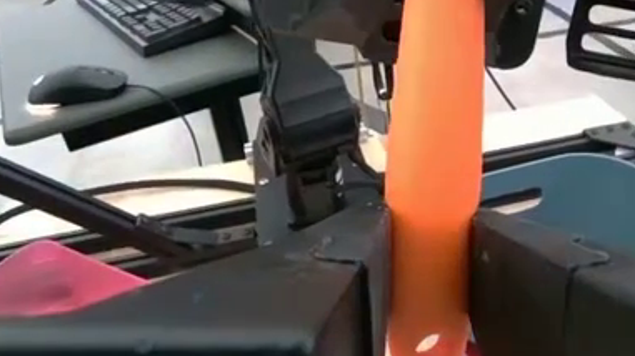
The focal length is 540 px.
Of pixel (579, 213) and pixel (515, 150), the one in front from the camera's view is pixel (579, 213).
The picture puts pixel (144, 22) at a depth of 36 inches.
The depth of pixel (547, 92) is 97 inches.
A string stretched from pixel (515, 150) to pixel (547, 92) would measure 82 inches.
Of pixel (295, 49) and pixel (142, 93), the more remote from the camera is pixel (142, 93).
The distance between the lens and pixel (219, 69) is 31 inches.
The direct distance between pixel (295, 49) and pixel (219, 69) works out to 14 inches.
